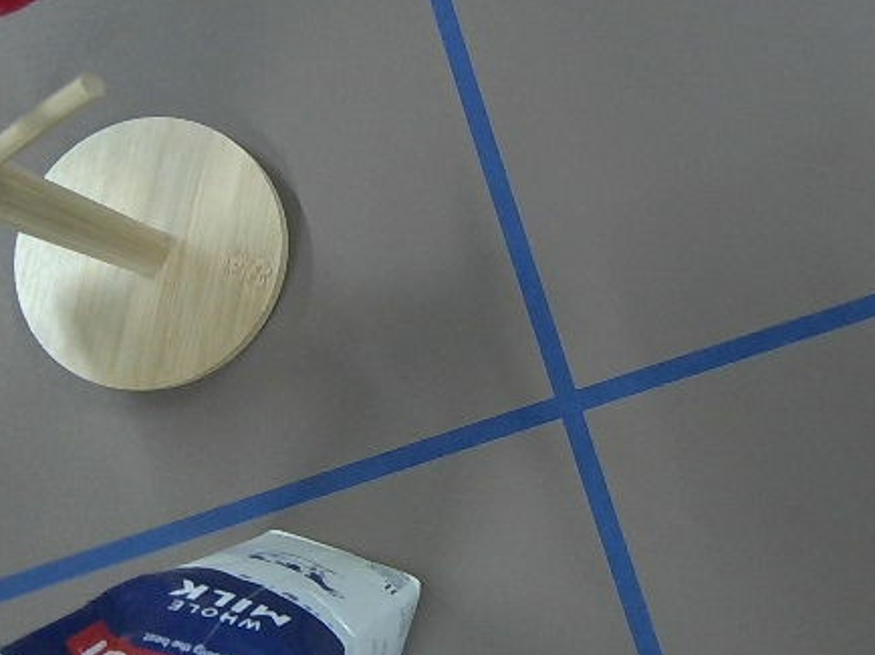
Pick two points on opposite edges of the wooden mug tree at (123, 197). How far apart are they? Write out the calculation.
True size ≈ 11.5 cm
Edge pixels: (16, 285), (209, 127)
Size in pixels = √((209 - 16)² + (285 - 127)²) = 249 px
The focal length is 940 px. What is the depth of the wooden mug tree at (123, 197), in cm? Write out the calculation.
Distance from the camera = focal length × true size / size in pixels = 940 × 11.5 / 249 = 43.4 cm
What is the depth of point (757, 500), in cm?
41.0
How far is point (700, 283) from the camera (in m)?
0.426
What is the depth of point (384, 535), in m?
0.417
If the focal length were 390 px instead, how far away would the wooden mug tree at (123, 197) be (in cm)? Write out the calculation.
Distance from the camera = focal length × true size / size in pixels = 390 × 11.5 / 249 = 18.0 cm
